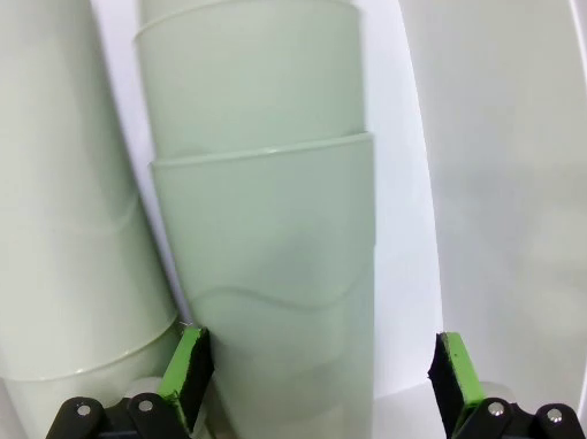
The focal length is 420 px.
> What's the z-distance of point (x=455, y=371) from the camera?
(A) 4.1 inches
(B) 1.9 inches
(A) 4.1 inches
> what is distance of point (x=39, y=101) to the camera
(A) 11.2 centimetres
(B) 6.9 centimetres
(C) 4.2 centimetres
(A) 11.2 centimetres
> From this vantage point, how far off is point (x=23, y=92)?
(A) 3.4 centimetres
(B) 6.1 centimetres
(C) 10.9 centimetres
(C) 10.9 centimetres
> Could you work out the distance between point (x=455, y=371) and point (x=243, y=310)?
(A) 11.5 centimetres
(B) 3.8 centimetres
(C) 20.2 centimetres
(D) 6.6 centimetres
(D) 6.6 centimetres
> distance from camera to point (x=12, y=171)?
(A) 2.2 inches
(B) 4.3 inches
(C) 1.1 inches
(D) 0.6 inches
(B) 4.3 inches
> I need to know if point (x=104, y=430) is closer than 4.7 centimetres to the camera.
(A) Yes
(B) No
(B) No
